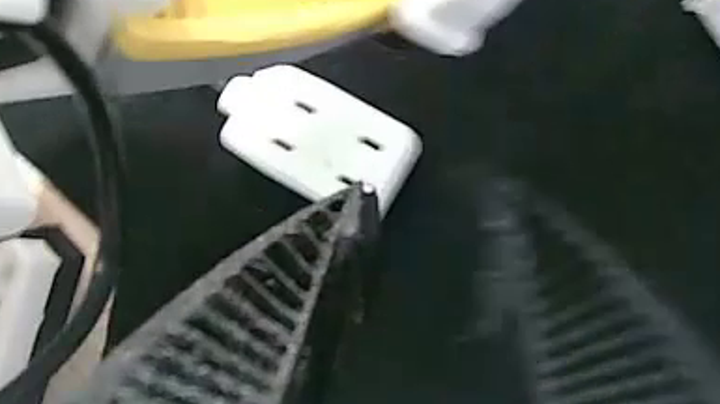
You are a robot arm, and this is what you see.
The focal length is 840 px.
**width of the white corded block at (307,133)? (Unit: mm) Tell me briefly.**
The white corded block at (307,133) is roughly 31 mm across.

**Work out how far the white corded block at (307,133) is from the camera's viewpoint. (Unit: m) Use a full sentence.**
From where the picture was taken, the white corded block at (307,133) is about 0.238 m away.

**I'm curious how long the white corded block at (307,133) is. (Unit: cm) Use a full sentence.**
The overall length of the white corded block at (307,133) works out to 5.8 cm.

